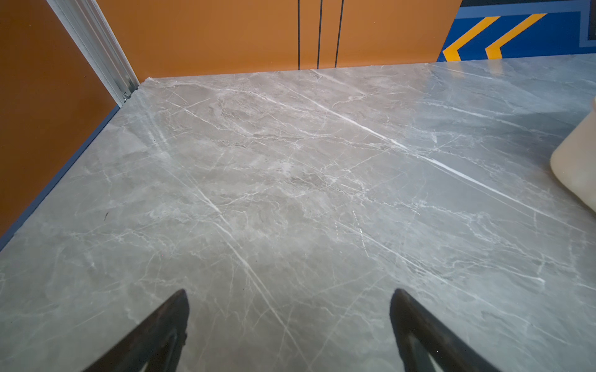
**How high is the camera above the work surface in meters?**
0.165

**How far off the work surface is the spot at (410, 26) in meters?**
0.050

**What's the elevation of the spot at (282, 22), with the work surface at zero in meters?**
0.064

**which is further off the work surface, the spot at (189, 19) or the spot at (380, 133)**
spot at (189, 19)

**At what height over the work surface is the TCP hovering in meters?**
0.061

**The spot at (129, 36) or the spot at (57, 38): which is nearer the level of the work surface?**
spot at (129, 36)

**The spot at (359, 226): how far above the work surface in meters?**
0.000

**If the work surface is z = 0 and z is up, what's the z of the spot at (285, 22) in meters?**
0.064

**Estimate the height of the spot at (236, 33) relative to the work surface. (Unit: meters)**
0.051

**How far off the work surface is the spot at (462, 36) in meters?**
0.033

